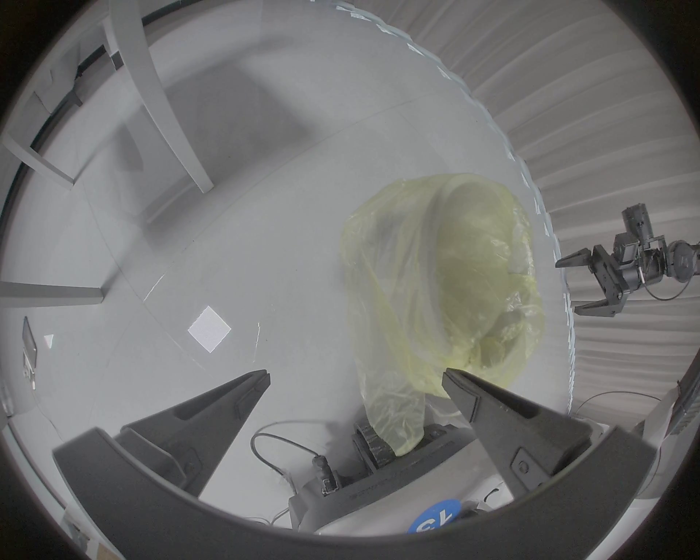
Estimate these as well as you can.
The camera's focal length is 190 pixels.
Operator: What is the Euclidean distance between the surface at x=201, y=362 and the surface at x=242, y=159? Measure in cm. Tell me briefly.
Robot: The distance separating the surface at x=201, y=362 and the surface at x=242, y=159 is roughly 39.9 centimeters.
Operator: What margin of depth does the surface at x=405, y=157 have over the surface at x=285, y=449? Measure in cm. Tell me briefly.
Robot: The depth of the surface at x=405, y=157 exceeds that of the surface at x=285, y=449 by 12.8 centimeters.
Operator: At what distance from the camera does the surface at x=242, y=159 appear? Measure in cm. Tell me briefly.
Robot: The surface at x=242, y=159 sits 30.9 centimeters from the camera.
